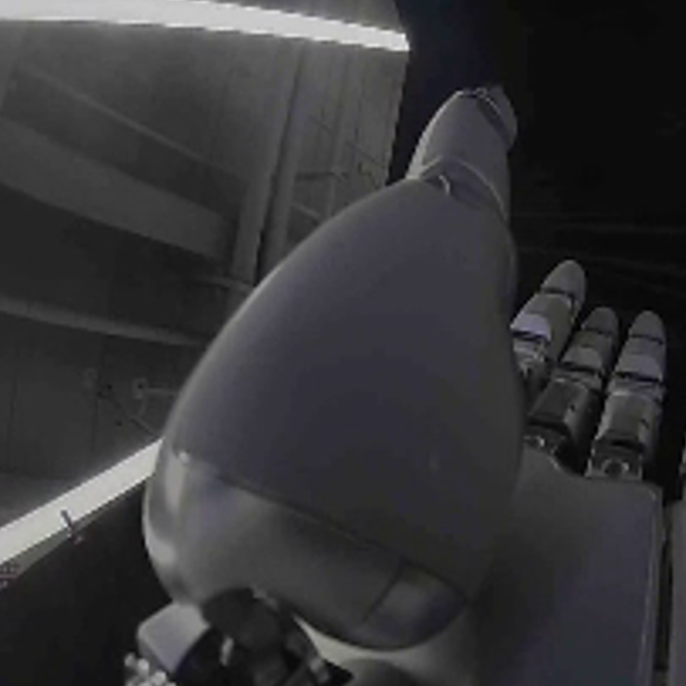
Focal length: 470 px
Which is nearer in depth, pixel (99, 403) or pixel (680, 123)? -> pixel (680, 123)
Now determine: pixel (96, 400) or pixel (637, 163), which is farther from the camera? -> pixel (96, 400)
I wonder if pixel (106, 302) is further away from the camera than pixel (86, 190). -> yes
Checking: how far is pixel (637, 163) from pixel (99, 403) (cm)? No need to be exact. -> 277 cm
